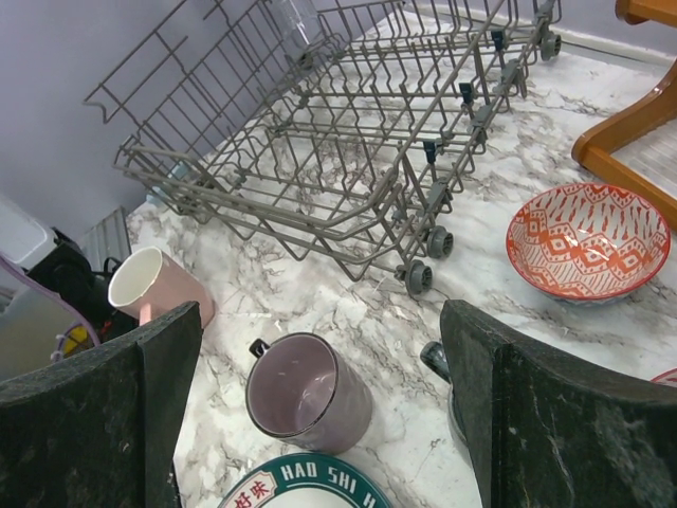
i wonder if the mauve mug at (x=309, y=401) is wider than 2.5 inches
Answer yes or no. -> yes
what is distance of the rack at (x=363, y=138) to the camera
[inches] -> around 23.4 inches
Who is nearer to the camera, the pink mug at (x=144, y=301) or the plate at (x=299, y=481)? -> the plate
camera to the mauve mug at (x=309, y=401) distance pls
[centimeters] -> around 41.6 centimeters
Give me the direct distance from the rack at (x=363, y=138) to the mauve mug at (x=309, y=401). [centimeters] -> around 36.7 centimeters
